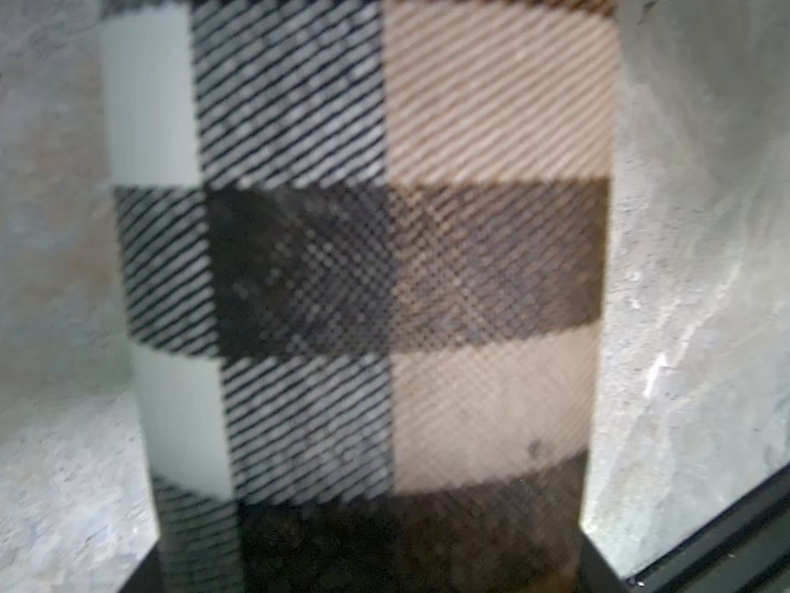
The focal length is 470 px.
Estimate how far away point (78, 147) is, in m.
0.157
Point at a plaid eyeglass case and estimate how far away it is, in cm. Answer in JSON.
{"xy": [360, 31], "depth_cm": 4.8}
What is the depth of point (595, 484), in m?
0.216
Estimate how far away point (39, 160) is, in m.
0.154
